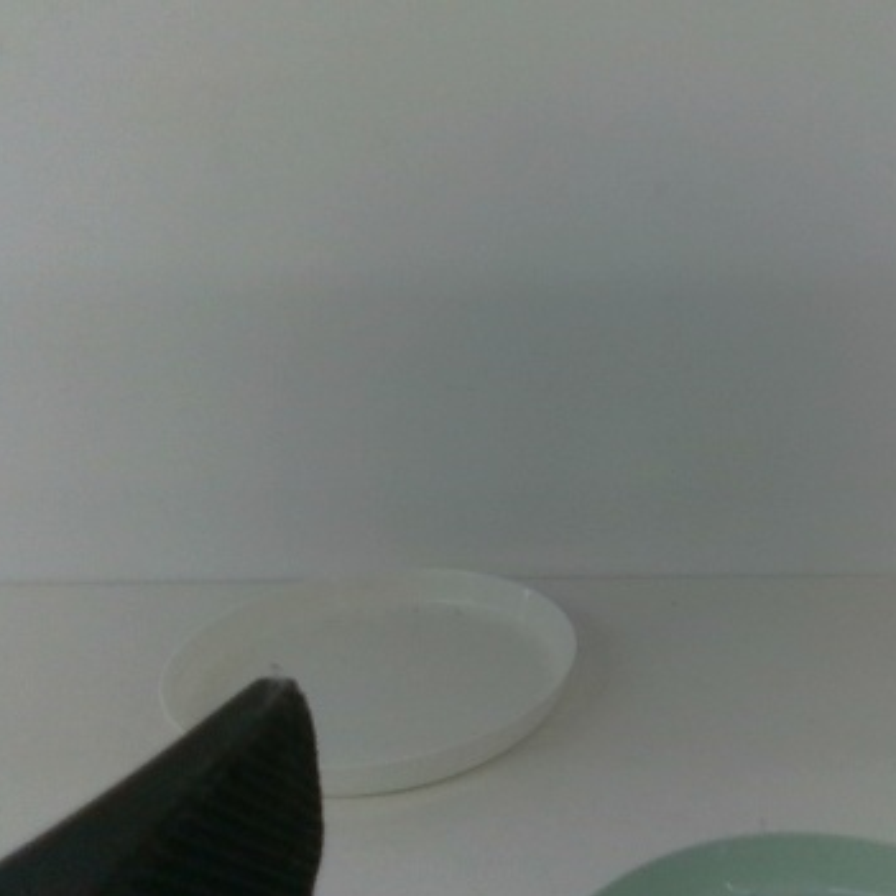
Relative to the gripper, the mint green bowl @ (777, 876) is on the right.
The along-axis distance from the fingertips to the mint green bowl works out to 244 mm.
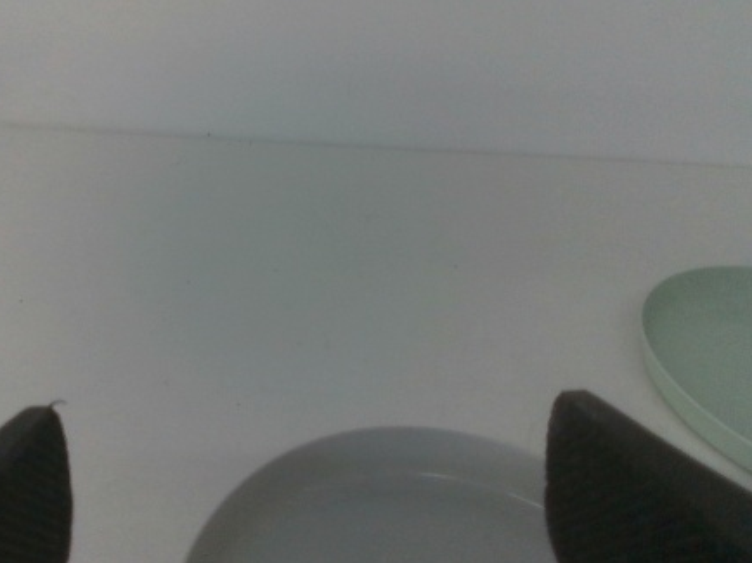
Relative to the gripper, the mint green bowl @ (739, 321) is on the right.
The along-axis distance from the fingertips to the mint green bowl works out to 308 mm.
